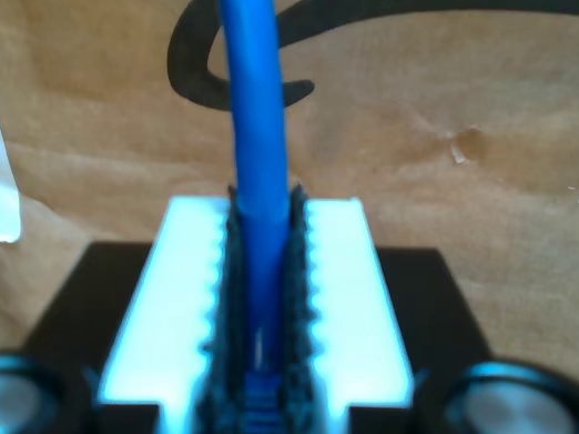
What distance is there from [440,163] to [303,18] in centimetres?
7.8

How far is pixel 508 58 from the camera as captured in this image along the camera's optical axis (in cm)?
23.9

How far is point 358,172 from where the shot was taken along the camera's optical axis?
273mm

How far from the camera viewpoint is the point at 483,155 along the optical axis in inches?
10.28

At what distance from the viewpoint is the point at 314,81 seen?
25.3 centimetres

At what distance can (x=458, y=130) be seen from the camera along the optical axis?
10.11 inches

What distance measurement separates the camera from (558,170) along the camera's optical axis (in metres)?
0.259

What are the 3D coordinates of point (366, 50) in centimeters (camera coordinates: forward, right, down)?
(24.4, 2.8, -6.0)

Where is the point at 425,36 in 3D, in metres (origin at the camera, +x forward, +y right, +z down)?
(0.238, 0.048, -0.063)

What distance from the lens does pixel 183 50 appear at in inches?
9.64

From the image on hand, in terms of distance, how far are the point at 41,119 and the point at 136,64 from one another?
4.6cm

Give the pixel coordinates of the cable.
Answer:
[254, 121]

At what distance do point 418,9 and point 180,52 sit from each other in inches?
3.37

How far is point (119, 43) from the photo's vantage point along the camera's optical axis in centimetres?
24.5

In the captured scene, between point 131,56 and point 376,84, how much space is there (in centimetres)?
9.1
